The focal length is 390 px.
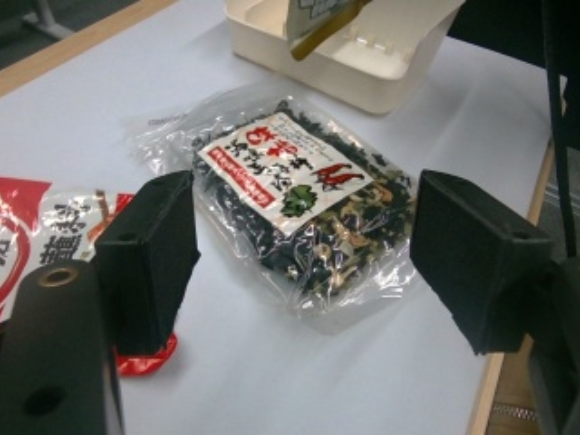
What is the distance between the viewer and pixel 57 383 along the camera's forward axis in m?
0.050

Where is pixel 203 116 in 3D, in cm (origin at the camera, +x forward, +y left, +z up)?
(37.8, 8.3, 9.7)

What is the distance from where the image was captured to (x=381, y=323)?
0.923ft

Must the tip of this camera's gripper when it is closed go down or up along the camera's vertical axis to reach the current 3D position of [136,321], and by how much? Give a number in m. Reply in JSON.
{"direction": "down", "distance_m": 0.026}

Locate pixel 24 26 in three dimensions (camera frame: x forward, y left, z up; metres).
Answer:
(1.701, 1.177, 0.848)

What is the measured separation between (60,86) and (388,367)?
1.397 feet

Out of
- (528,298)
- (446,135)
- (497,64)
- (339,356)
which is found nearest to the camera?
(528,298)

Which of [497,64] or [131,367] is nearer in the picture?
[131,367]

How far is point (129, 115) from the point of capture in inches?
15.57

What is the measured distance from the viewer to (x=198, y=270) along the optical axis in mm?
295

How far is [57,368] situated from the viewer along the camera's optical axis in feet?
0.172

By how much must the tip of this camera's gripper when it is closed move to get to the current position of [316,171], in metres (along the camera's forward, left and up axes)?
(0.225, -0.020, 0.034)

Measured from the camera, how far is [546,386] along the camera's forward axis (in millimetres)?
69

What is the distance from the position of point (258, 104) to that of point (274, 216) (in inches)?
6.13

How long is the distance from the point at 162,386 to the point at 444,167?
0.310 meters

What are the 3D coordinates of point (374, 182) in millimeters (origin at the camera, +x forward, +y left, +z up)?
(336, -71, 30)

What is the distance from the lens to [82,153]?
359mm

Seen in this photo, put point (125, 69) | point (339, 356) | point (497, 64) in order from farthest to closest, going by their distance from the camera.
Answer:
point (497, 64) > point (125, 69) > point (339, 356)

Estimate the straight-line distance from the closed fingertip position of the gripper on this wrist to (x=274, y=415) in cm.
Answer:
18.2

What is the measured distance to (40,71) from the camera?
1.436 feet

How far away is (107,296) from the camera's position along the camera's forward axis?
7.5 cm

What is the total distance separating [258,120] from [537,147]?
0.291 metres

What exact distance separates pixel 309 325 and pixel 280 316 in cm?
2.1

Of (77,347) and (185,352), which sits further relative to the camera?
(185,352)

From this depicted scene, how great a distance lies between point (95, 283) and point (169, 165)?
285mm

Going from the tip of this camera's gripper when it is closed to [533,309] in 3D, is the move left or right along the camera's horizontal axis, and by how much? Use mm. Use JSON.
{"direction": "right", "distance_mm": 46}

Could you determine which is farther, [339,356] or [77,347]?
[339,356]
